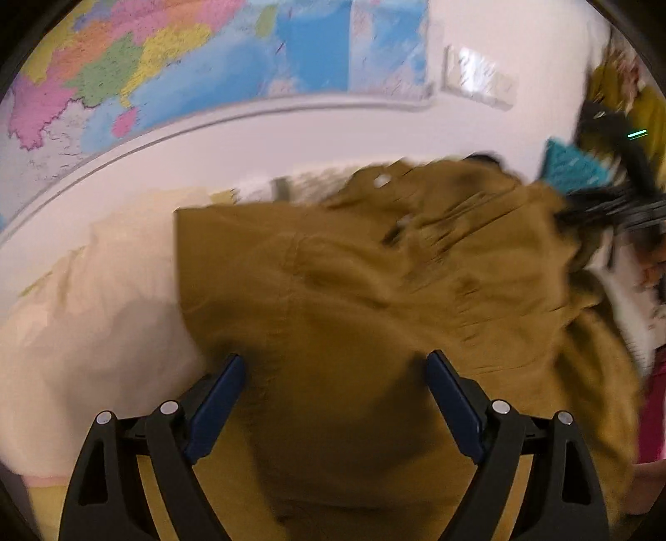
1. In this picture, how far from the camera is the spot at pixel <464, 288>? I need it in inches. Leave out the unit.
7.2
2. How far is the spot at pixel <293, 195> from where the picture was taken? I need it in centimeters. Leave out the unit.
33.9
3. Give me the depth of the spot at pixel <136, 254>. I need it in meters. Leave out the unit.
0.161
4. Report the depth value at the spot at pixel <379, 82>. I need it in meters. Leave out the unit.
0.272
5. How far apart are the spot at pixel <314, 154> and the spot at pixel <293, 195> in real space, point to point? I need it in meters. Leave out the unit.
0.067
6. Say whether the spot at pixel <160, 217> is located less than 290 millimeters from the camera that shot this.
yes
